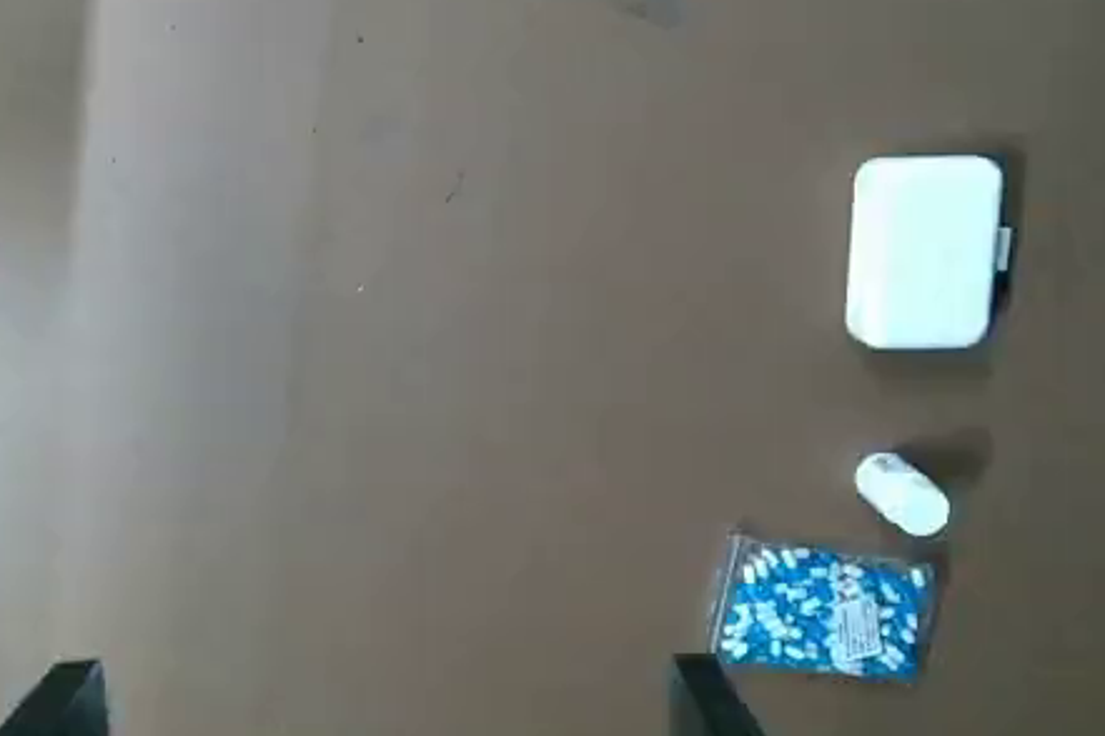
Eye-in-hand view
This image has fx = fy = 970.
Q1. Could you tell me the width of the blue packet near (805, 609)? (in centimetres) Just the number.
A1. 8.1

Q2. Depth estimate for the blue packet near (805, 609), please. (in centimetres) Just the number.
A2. 61.0

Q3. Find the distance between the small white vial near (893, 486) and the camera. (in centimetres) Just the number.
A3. 56.6

